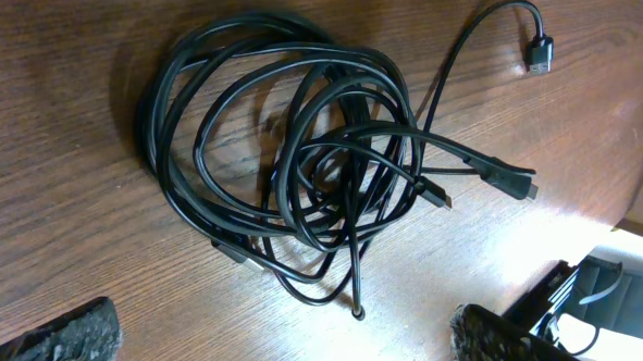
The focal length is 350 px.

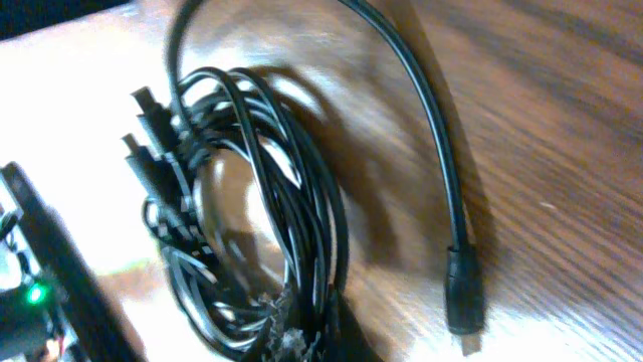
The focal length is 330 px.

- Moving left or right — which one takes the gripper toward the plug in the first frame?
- right
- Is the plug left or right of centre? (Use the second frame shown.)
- right
